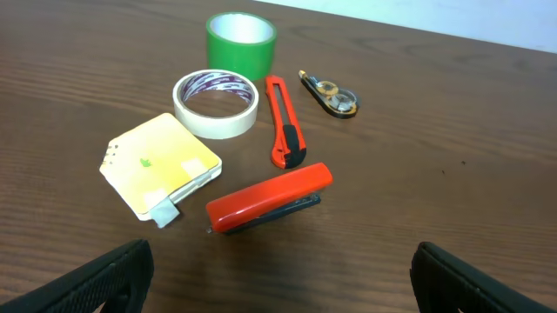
Give an estimate of the distance between the surface at (x=211, y=266) and the surface at (x=432, y=296). A rough figure will do.
Answer: Approximately 17 cm.
How far is the surface at (x=424, y=132) from me, looking through this camera? A rough figure will do.
Answer: Approximately 36 cm.
Of the surface at (x=211, y=266) and the surface at (x=70, y=48), which lies nearer to the camera?
Answer: The surface at (x=211, y=266).
